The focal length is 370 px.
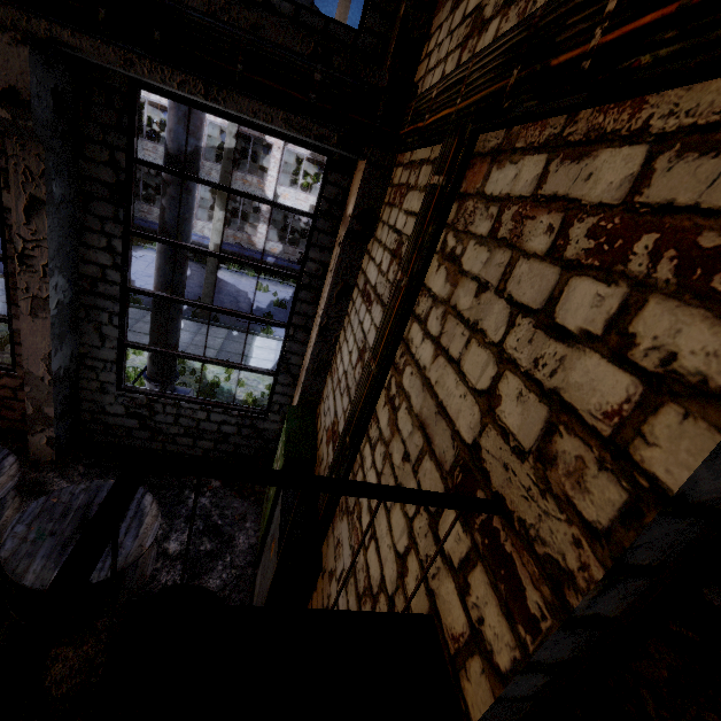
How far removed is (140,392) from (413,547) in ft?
22.2

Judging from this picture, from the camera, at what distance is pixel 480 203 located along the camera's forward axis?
239 centimetres

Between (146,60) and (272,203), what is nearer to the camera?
(146,60)

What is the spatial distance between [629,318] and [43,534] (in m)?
6.04

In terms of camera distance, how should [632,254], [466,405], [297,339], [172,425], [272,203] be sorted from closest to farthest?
[632,254], [466,405], [272,203], [297,339], [172,425]

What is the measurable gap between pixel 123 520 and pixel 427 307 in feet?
15.8

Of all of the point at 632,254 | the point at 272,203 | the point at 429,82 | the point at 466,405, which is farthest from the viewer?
the point at 272,203

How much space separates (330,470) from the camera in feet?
14.7

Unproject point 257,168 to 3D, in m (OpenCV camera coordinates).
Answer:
(-13.28, -24.87, 47.58)

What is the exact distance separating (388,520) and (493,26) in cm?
384

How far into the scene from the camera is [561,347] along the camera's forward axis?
4.79ft

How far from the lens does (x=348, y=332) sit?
565 centimetres

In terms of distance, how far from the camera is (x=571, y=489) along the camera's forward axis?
4.20 feet

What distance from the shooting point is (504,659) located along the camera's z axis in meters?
1.40

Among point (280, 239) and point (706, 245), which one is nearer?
point (706, 245)

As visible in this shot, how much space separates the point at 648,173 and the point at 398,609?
251 centimetres

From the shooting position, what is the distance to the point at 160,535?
6.30 metres

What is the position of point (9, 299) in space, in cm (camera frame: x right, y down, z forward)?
(-582, -102, 613)

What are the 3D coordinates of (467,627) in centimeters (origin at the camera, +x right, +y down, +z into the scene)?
(48, 119, 163)

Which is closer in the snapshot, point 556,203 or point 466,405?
point 556,203

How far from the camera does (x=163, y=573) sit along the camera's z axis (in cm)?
582

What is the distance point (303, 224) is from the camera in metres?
47.7

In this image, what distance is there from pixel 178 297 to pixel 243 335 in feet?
28.5
